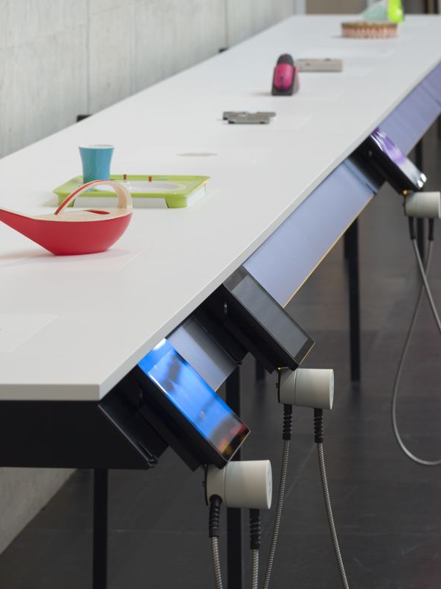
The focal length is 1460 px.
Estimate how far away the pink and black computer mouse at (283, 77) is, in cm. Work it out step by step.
Opposite edges: (286, 53), (284, 95)
Actual span ~ 10.7 cm
Span in pixels = sqrt((286 - 284)**2 + (95 - 53)**2) = 42 px
Depth = focal length * actual span / span in pixels = 1460 * 10.7 / 42 = 372.0 cm
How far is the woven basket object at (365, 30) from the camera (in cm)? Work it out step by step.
Opposite edges: (341, 29), (397, 29)
Actual span ~ 19.6 cm
Span in pixels = 397 - 341 = 56 px
Depth = focal length * actual span / span in pixels = 1460 * 19.6 / 56 = 511.0 cm
